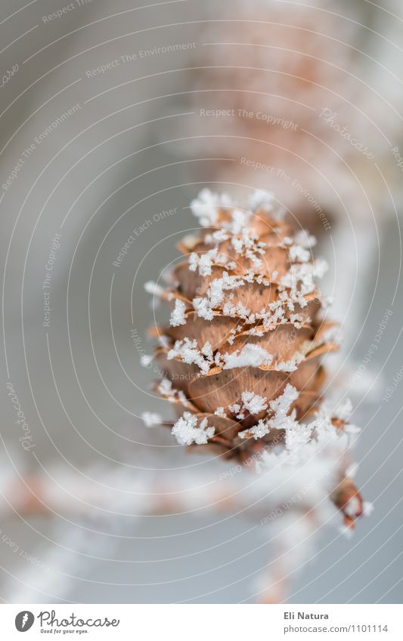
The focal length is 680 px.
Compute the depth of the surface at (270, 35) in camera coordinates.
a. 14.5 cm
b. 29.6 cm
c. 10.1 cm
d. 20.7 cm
c
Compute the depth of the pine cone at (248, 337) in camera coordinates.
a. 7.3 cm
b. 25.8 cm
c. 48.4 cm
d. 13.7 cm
a
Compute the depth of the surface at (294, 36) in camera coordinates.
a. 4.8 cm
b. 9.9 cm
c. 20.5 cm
b
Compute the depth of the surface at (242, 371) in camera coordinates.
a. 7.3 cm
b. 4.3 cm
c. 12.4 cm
a
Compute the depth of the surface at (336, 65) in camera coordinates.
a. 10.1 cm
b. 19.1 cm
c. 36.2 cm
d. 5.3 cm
a
